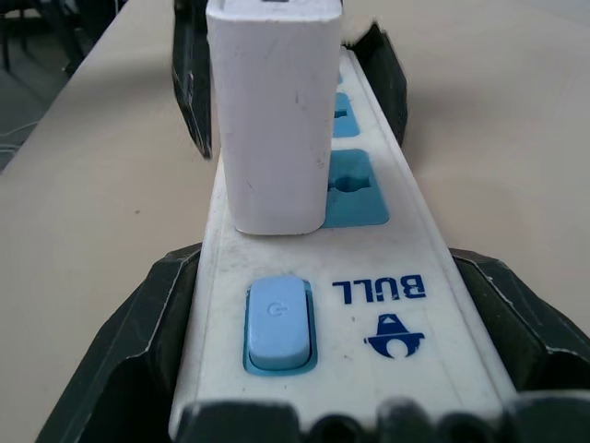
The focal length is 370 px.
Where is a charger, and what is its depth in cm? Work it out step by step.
Position in the image: (272, 121)
Endpoints: (218, 117), (332, 117)
Size in pixels = 332 - 218 = 114 px
Real size: about 2.2 cm
Depth = focal length * real size / size in pixels = 370 * 2.2 / 114 = 7.1 cm
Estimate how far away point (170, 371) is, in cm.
6.4
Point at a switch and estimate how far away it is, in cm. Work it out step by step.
Position in the image: (278, 323)
Endpoints: (275, 277), (280, 369)
Size in pixels = sqrt((280 - 275)^2 + (369 - 277)^2) = 92 px
Real size: about 1.8 cm
Depth = focal length * real size / size in pixels = 370 * 1.8 / 92 = 7.2 cm
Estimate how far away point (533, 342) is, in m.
0.061
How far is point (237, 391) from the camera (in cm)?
6.1
